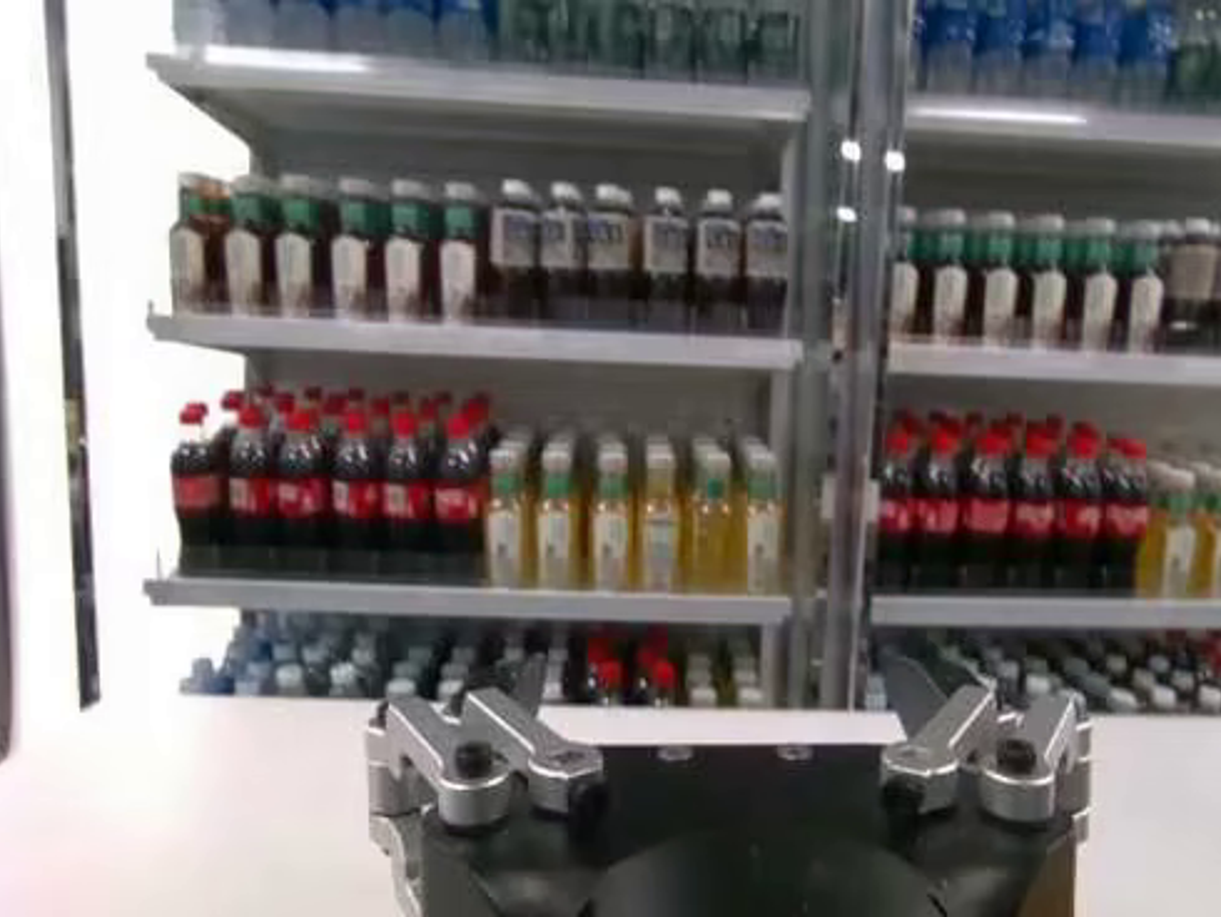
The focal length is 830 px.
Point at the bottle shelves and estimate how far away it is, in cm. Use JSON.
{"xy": [718, 350], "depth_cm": 111.8}
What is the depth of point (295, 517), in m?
1.111
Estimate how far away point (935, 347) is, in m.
1.142
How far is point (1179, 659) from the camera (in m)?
1.354
